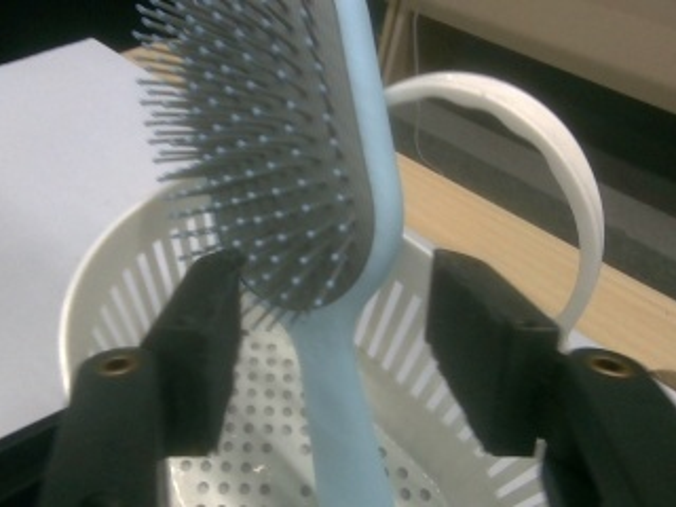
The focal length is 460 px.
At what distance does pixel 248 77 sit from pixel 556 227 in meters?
1.437

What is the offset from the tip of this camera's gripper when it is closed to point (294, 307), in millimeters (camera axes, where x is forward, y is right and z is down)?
(4, -9, 5)

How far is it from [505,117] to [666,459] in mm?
84

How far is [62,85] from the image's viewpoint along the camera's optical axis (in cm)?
36.2

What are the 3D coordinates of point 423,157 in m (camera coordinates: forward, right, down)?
(1.521, 0.272, -0.311)

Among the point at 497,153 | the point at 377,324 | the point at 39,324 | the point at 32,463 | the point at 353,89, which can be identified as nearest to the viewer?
the point at 32,463

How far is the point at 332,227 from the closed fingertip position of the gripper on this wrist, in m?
0.019

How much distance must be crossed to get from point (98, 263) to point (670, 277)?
1.497 meters

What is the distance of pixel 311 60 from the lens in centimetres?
9.3

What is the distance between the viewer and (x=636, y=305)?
32.9cm

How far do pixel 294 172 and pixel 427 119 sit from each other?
168.3 centimetres

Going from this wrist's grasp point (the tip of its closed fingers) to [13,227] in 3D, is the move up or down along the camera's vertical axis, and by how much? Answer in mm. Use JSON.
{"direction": "up", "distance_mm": 25}

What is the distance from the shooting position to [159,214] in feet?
0.512

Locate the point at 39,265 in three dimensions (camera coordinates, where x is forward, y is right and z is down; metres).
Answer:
(0.242, -0.168, 0.007)

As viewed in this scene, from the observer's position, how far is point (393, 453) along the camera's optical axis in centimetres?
20.5

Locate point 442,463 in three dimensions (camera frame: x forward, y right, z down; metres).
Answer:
(0.192, 0.042, 0.086)

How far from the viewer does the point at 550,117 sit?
115 mm

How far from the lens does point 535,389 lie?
73 mm

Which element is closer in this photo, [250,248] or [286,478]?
[250,248]

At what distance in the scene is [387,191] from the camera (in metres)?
0.096

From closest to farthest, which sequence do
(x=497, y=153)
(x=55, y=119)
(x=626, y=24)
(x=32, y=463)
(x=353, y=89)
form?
(x=32, y=463) < (x=353, y=89) < (x=55, y=119) < (x=626, y=24) < (x=497, y=153)

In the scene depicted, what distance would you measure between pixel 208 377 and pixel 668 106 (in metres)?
1.522

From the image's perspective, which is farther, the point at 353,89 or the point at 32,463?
the point at 353,89

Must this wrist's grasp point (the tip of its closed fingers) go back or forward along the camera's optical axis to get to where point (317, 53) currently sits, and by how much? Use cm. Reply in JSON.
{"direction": "back", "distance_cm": 2.0}

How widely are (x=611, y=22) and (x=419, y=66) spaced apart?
613mm

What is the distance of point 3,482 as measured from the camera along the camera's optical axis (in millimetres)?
56

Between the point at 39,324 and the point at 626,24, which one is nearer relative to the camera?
the point at 39,324
